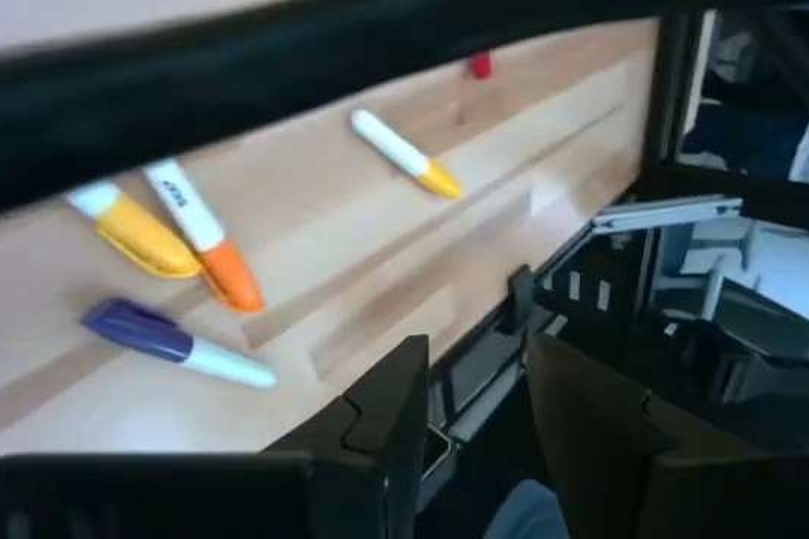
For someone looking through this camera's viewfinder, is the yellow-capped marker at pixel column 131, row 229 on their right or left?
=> Left
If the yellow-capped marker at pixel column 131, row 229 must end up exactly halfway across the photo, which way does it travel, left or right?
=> Right
